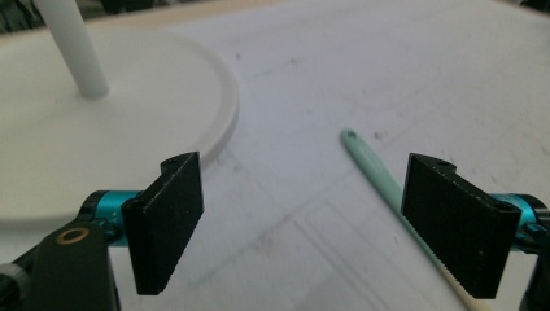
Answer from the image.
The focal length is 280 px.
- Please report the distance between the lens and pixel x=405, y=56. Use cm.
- 32.6 cm
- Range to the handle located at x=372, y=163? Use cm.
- 19.7 cm
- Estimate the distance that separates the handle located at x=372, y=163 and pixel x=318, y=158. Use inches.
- 1.5 in
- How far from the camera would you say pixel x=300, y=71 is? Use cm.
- 27.4 cm
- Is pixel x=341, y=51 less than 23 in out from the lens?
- Yes
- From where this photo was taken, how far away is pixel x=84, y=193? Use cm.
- 14.6 cm
